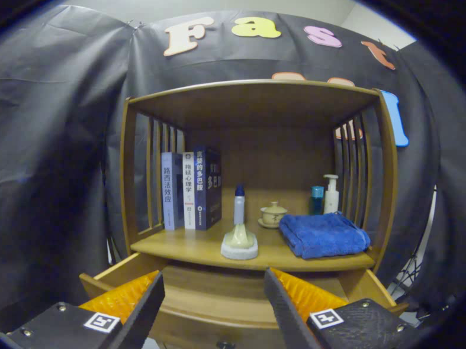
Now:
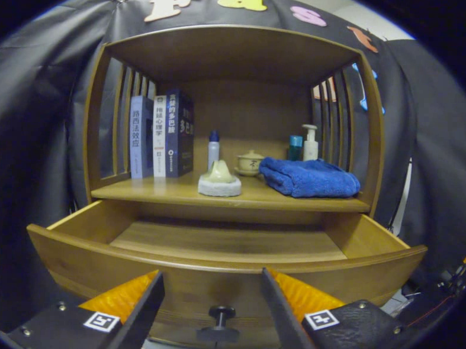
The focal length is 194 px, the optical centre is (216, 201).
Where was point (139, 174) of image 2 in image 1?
[171, 226]
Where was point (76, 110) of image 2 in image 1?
[111, 154]
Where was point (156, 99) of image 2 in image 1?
[184, 155]
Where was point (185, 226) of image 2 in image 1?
[211, 274]
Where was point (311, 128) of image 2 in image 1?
[332, 177]
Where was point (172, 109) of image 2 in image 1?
[200, 167]
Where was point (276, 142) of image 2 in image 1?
[299, 191]
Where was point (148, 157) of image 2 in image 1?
[180, 210]
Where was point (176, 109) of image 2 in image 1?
[204, 166]
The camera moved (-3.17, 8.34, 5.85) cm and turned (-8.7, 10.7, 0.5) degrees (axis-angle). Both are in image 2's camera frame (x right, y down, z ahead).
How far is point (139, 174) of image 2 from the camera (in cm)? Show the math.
Match in image 1: (171, 226)
Lens distortion: too large to triangulate
Depth ≈ 48.0 cm
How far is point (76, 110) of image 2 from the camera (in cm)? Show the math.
Match in image 1: (111, 154)
Lens distortion: too large to triangulate
Depth ≈ 50.2 cm
